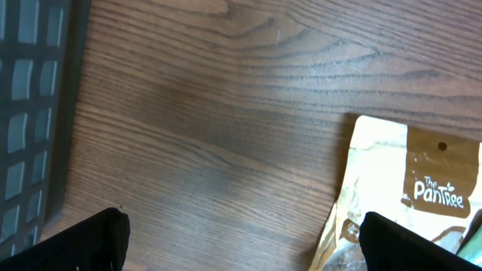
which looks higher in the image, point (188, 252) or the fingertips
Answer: the fingertips
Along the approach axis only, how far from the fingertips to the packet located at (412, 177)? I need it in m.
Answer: 0.087
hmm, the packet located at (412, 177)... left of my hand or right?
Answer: right
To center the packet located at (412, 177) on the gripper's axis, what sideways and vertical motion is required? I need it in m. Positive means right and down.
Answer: 0.135, 0.041
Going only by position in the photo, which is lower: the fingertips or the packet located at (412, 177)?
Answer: the fingertips
